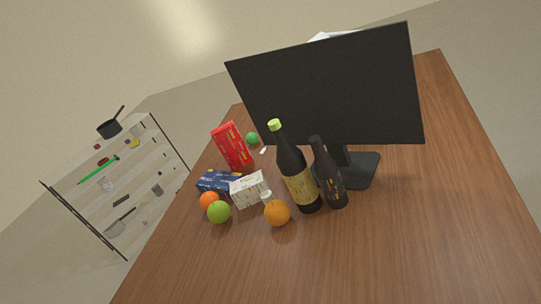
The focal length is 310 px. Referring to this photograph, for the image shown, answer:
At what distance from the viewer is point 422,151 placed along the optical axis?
0.925 m

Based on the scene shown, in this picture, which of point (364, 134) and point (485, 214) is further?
point (364, 134)

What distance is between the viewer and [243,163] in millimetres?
1235

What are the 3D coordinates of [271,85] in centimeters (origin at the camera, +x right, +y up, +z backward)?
(0.3, 19.2, -89.7)

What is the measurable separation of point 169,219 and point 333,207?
0.621 m

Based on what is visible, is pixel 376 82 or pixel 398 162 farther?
pixel 398 162

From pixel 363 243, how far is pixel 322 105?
375 mm

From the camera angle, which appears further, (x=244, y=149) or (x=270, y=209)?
(x=244, y=149)

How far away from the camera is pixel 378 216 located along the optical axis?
0.801 metres

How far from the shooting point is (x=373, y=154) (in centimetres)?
98.1

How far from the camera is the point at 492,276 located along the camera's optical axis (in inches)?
23.25

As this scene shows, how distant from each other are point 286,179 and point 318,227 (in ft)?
0.518

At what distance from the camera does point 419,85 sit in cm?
120.8

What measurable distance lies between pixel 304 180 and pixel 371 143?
0.216 metres

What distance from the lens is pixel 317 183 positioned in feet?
3.203

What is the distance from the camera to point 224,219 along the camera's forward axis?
39.01 inches

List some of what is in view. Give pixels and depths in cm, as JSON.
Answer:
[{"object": "bottle", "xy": [328, 175], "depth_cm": 80.3}, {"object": "cylinder", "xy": [267, 196], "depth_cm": 97.1}, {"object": "box", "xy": [217, 181], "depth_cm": 114.5}]

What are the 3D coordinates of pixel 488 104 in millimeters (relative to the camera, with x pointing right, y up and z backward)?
(1665, 366, -2374)
